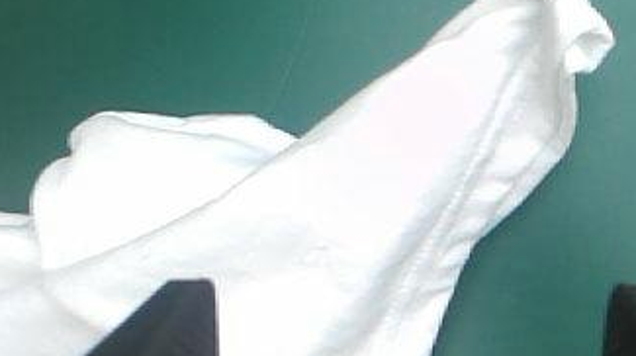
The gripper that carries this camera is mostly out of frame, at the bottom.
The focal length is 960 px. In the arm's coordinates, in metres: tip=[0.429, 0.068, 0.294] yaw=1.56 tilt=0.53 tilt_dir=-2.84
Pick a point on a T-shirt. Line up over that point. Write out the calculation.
T-shirt: pixel (363, 202)
Going straight down, the gripper lands at: (510, 280)
Error right in the picture ~ -0.044 m
Error up in the picture ~ 0.025 m
Picture right, in the arm's axes = (cos(yaw), sin(yaw)) = (cos(1.56), sin(1.56)) = (0.011, 1.000)
Picture up, in the arm's axes = (-sin(yaw), cos(yaw)) = (-1.000, 0.011)
Move = error right * picture right + error up * picture up = -0.044 * (0.011, 1.000) + 0.025 * (-1.000, 0.011) = (-0.025, -0.044) m
Goal = tip + move = (0.429, 0.068) + (-0.025, -0.044) = (0.404, 0.024) m
Distance to move = sqrt((-0.025)**2 + (-0.044)**2) = 0.051 m
Lined up already (within 0.02 m)? 0.051 >= 0.02, so no
